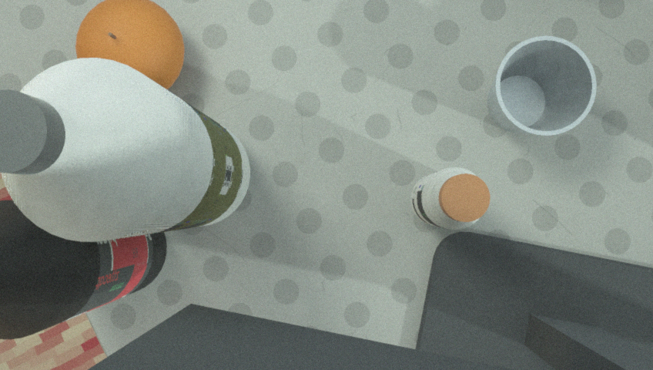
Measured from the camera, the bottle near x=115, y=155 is 0.282 meters away.
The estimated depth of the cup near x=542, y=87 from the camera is 0.538 meters.
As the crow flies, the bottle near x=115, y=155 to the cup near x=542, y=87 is 0.373 meters.
